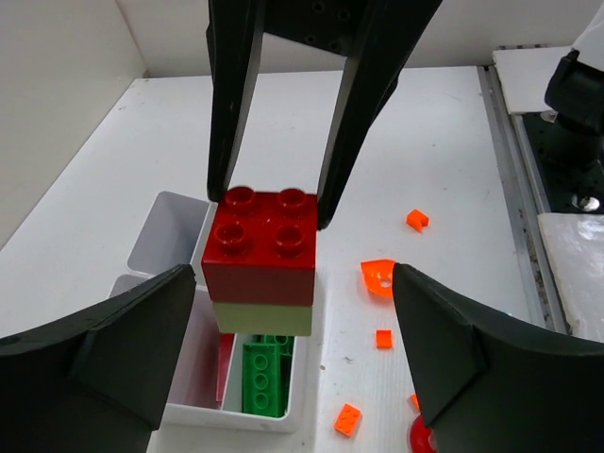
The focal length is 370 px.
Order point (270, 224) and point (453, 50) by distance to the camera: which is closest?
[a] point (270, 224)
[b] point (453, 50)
a
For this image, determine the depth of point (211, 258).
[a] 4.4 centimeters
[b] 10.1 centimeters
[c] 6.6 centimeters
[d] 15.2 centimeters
b
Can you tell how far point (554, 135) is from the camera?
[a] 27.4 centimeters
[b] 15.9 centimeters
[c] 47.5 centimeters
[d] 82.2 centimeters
c
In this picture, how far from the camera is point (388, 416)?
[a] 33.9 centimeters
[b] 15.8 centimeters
a
